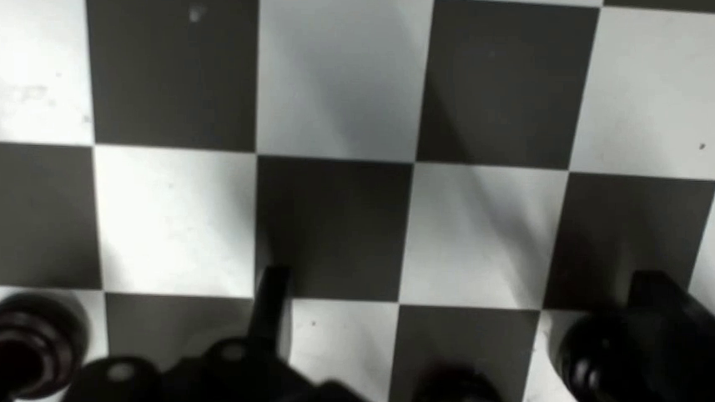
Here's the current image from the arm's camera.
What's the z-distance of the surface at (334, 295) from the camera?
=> 16.9 centimetres
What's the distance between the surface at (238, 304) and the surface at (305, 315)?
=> 1.9 centimetres
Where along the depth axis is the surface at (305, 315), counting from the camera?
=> 17.0 centimetres
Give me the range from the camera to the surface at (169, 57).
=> 14.7 centimetres
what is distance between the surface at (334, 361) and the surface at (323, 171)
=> 5.7 centimetres
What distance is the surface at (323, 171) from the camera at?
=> 15.7 centimetres
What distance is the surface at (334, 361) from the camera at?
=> 17.5 centimetres
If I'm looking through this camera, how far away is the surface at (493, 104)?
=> 15.3 centimetres
